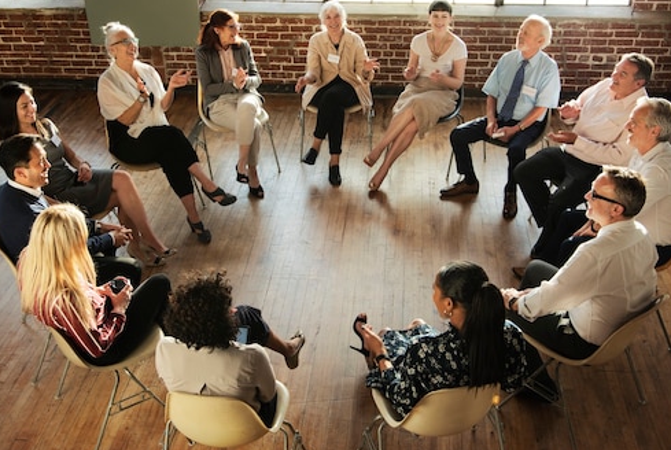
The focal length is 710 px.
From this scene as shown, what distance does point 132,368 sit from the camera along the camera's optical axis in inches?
151

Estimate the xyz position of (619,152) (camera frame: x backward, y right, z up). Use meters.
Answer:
(-4.35, 1.77, 0.45)

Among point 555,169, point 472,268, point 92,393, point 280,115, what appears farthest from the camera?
point 280,115

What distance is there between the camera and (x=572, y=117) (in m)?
4.64

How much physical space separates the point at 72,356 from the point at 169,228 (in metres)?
1.96

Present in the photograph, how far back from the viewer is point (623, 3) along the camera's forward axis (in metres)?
6.69

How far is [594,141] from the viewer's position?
4.46 m

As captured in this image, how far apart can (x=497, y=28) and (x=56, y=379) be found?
194 inches

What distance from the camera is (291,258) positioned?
15.3 ft

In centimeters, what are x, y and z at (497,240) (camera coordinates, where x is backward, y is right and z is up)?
(-482, 111, -11)

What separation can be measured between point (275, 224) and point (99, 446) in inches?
81.1

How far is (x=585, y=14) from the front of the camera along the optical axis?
21.4 ft

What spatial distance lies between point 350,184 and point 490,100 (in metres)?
1.24

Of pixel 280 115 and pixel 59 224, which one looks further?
pixel 280 115

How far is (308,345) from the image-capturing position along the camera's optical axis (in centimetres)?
396

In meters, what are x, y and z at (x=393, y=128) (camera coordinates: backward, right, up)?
(-5.40, 0.44, 0.74)

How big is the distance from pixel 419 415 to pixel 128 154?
2.91 meters

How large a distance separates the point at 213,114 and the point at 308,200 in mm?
956

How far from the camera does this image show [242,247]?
4.79 meters

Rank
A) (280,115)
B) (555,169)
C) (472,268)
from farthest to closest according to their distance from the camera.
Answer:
(280,115)
(555,169)
(472,268)

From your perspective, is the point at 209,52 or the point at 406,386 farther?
the point at 209,52

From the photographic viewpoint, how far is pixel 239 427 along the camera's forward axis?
272cm

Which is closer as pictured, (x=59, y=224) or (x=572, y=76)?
(x=59, y=224)
